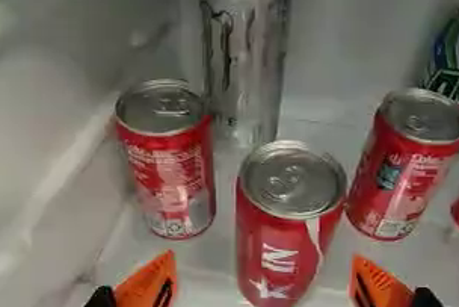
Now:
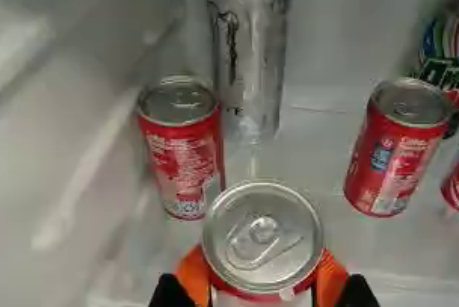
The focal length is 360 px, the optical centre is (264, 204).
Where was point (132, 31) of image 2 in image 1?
[115, 29]
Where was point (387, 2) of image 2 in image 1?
[394, 9]
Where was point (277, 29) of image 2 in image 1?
[276, 33]
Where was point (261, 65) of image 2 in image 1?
[258, 71]
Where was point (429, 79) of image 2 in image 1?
[440, 91]
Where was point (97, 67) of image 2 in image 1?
[71, 67]
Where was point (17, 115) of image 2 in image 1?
out of view
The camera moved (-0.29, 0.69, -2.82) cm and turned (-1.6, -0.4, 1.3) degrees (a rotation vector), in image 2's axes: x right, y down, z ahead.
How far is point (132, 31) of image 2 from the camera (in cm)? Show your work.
Same point in image 1: (115, 29)
Lens distortion: small
Without the rotation = (115, 29) rotated by (1.6, 0.4, -1.3) degrees = (112, 20)
Disparity in x = 112 - 132 = -20 px
Pixels from centre = 112 - 264 = -152 px
Depth = (focal length * move right - pixels from centre * move ahead) / disparity = (360 * (-0.29) - (-152) * (-2.82)) / (-20) = (-104.4 - 428.64) / (-20) = -533.04 / (-20) = 26.7 cm
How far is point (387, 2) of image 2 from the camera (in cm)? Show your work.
Same point in image 1: (394, 9)
Lens distortion: small
Without the rotation = (394, 9) rotated by (1.6, 0.4, -1.3) degrees = (394, -8)
Disparity in y = -8 - 2 = -10 px
Pixels from centre = -8 - 204 = -212 px
Depth = (focal length * move down - pixels from centre * move ahead) / disparity = (360 * 0.69 - (-212) * (-2.82)) / (-10) = (248.4 - 597.84) / (-10) = -349.44 / (-10) = 34.9 cm
